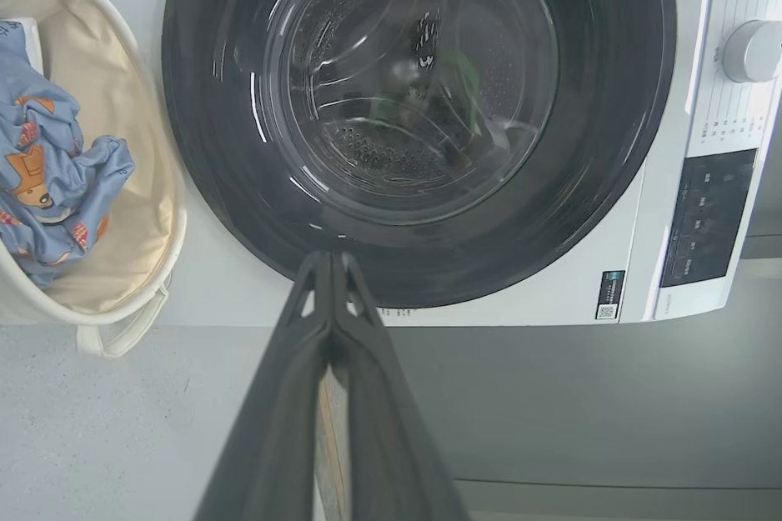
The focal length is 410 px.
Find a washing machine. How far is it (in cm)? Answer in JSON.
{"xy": [471, 102], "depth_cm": 45.3}
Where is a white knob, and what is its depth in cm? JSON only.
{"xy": [760, 46], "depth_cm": 35.7}
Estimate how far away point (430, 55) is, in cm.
45.0
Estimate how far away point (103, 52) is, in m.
0.427
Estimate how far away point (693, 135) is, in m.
0.403
